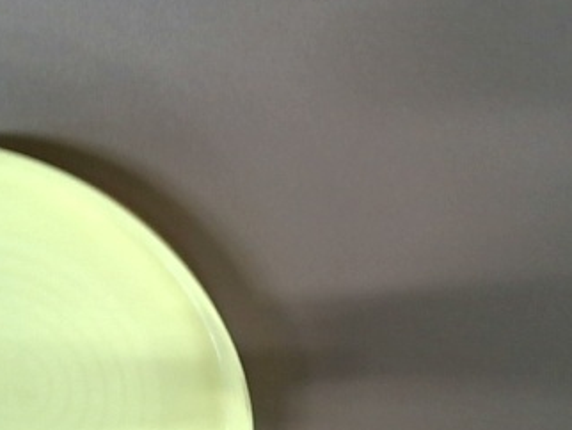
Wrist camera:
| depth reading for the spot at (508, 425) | 22.3 centimeters |
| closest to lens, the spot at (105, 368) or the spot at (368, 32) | the spot at (368, 32) |
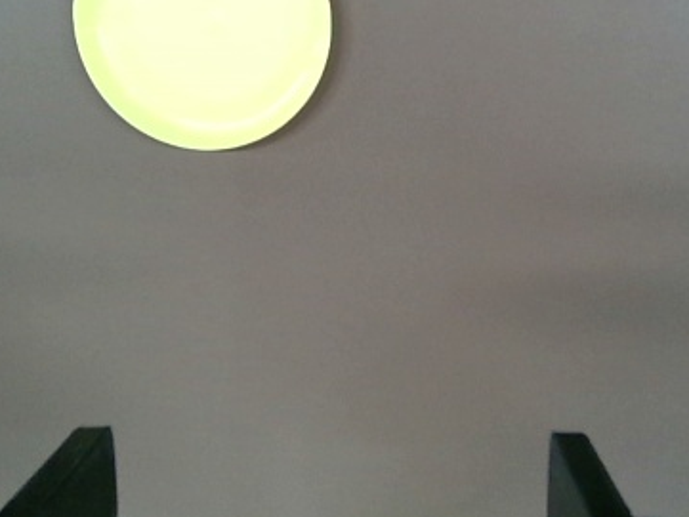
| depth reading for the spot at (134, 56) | 54.3 centimeters |
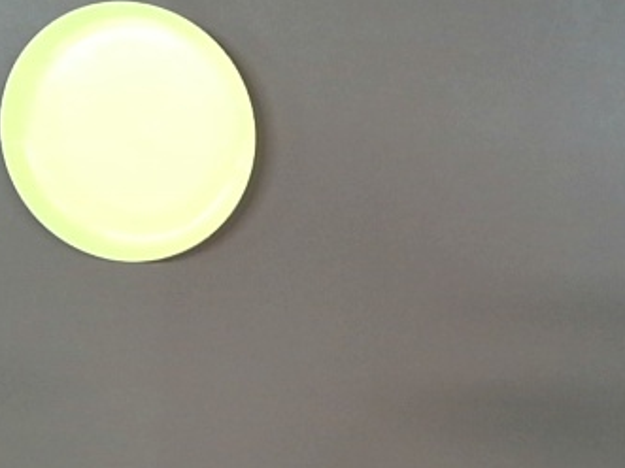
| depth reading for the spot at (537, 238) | 56.2 centimeters |
